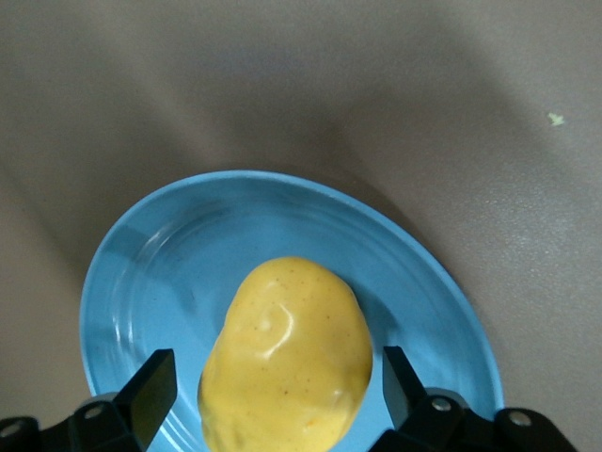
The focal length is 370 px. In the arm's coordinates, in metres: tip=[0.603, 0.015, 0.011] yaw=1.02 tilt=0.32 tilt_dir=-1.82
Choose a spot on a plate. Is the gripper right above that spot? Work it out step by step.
Plate: pixel (170, 266)
Spot straight below the gripper: (279, 360)
Error right in the picture ≈ -0.058 m
Error up in the picture ≈ 0.037 m
Picture right, in the arm's axes = (cos(yaw), sin(yaw)) = (cos(1.02), sin(1.02)) = (0.523, 0.852)
Picture up, in the arm's axes = (-sin(yaw), cos(yaw)) = (-0.852, 0.523)
Move = error right × picture right + error up × picture up = -0.058 × (0.523, 0.852) + 0.037 × (-0.852, 0.523) = (-0.062, -0.030) m
Target = tip + move = (0.603, 0.015) + (-0.062, -0.030) = (0.541, -0.015) m
Distance to move = √((-0.062)² + (-0.030)²) = 0.069 m
Lined up (within 0.02 m)? 0.069 ≥ 0.02, so no
